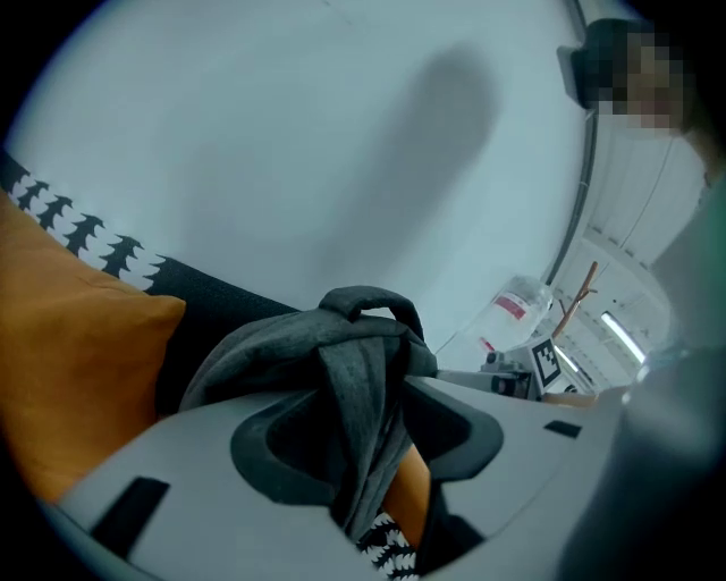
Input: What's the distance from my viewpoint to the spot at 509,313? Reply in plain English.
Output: The camera is 699 millimetres from the spot at 509,313.
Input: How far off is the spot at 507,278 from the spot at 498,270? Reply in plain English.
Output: They're about 163 millimetres apart.
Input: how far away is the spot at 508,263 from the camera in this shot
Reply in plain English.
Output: About 686 millimetres from the camera.
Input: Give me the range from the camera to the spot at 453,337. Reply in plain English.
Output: It's roughly 831 millimetres from the lens.
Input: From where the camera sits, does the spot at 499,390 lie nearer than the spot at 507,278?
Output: Yes
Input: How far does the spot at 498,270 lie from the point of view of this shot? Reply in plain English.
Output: Around 677 millimetres.
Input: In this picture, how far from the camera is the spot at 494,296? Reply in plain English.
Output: Approximately 797 millimetres.
